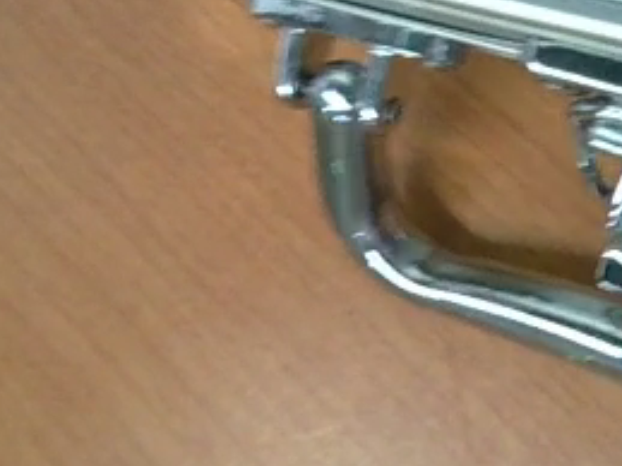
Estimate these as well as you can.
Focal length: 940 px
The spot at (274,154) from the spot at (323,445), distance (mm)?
52 mm.
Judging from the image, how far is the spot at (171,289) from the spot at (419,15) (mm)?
103 mm.
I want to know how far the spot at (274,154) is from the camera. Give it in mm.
170 mm.
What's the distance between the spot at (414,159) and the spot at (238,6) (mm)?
47 mm.
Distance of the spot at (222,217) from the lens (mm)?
177 mm.
